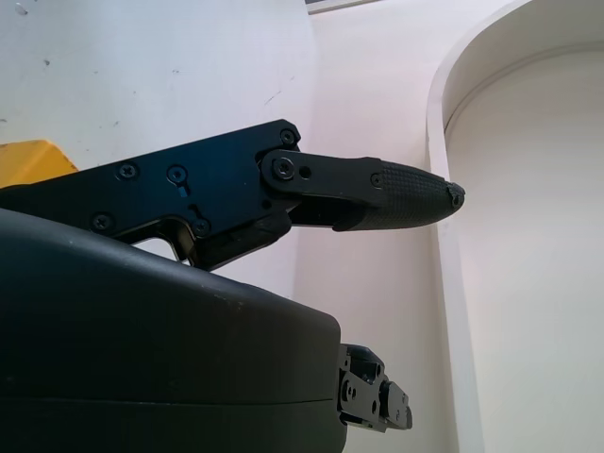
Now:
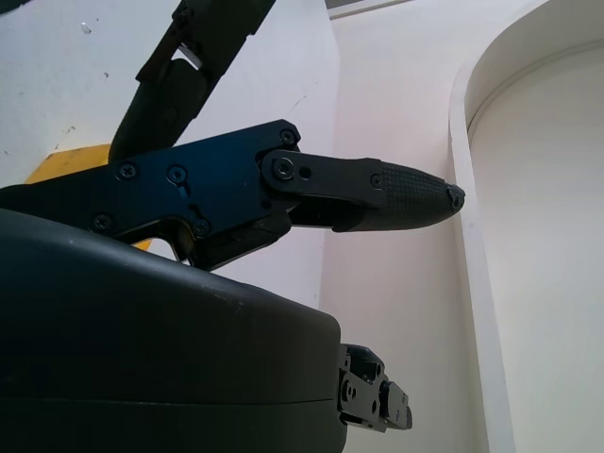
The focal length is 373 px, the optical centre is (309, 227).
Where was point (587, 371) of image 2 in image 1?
[556, 373]
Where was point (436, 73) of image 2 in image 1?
[414, 72]
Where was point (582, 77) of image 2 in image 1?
[556, 81]
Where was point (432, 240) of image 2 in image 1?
[408, 241]
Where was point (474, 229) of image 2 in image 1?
[448, 232]
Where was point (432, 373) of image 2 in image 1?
[405, 376]
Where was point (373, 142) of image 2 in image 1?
[350, 141]
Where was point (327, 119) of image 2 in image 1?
[304, 116]
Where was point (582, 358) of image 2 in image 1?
[551, 360]
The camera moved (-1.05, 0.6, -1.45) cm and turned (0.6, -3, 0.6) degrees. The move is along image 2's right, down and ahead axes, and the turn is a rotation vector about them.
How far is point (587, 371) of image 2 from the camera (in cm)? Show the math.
Same point in image 1: (556, 373)
Lens distortion: small
With the camera's turn undone = (556, 373) rotated by (-0.6, 3, -0.6) degrees = (588, 380)
Disparity in y = 380 - 371 = 9 px, too small to triangulate
Depth by eye ≈ 49.8 cm
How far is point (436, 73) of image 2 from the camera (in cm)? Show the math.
Same point in image 1: (414, 72)
Lens distortion: small
With the camera's turn undone = (414, 72) rotated by (-0.6, 3, -0.6) degrees = (433, 73)
Disparity in x = 433 - 436 = -3 px, too small to triangulate
Depth by eye ≈ 85.2 cm
